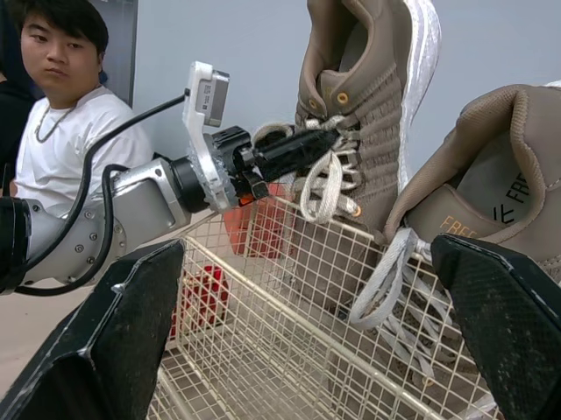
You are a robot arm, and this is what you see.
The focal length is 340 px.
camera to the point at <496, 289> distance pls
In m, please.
about 0.072 metres

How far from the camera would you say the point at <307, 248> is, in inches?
about 10.9 inches

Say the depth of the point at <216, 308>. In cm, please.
about 34.0 centimetres

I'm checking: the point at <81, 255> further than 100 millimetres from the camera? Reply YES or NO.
YES

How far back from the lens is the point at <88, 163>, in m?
about 0.241 metres

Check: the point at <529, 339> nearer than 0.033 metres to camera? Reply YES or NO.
NO

